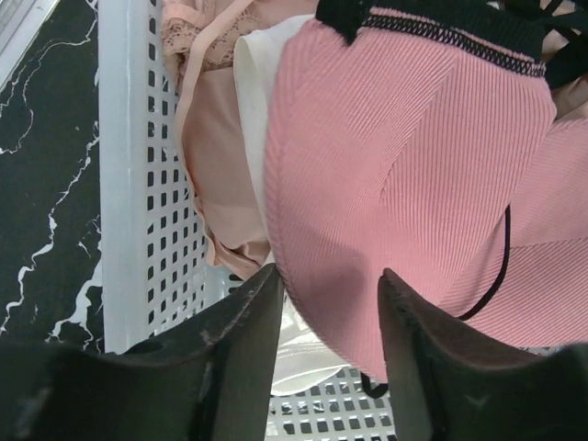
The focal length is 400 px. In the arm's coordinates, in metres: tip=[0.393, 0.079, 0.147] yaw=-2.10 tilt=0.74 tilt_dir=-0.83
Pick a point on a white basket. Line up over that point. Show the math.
White basket: pixel (161, 282)
Going straight down, the gripper lands at: (328, 274)
Error right in the picture ~ -0.069 m
Error up in the picture ~ -0.015 m
Picture right, in the arm's axes = (cos(yaw), sin(yaw)) = (cos(-2.10), sin(-2.10)) = (-0.505, -0.863)
Picture up, in the arm's axes = (-sin(yaw), cos(yaw)) = (0.863, -0.505)
Move = error right * picture right + error up * picture up = -0.069 * (-0.505, -0.863) + (-0.015) * (0.863, -0.505) = (0.022, 0.067) m
Target = tip + move = (0.393, 0.079) + (0.022, 0.067) = (0.415, 0.146) m
Length of the move = sqrt(0.022**2 + 0.067**2) = 0.071 m
Lined up to begin with (within 0.02 m)? 0.071 >= 0.02, so no
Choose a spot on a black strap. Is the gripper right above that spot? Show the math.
Black strap: pixel (491, 293)
Going straight down, the gripper lands at: (328, 274)
Error right in the picture ~ 0.095 m
Error up in the picture ~ -0.028 m
Picture right, in the arm's axes = (cos(yaw), sin(yaw)) = (cos(-2.10), sin(-2.10)) = (-0.505, -0.863)
Picture up, in the arm's axes = (-sin(yaw), cos(yaw)) = (0.863, -0.505)
Move = error right * picture right + error up * picture up = 0.095 * (-0.505, -0.863) + (-0.028) * (0.863, -0.505) = (-0.072, -0.068) m
Target = tip + move = (0.393, 0.079) + (-0.072, -0.068) = (0.321, 0.011) m
Length of the move = sqrt((-0.072)**2 + (-0.068)**2) = 0.099 m
Lined up (within 0.02 m)? 0.099 >= 0.02, so no
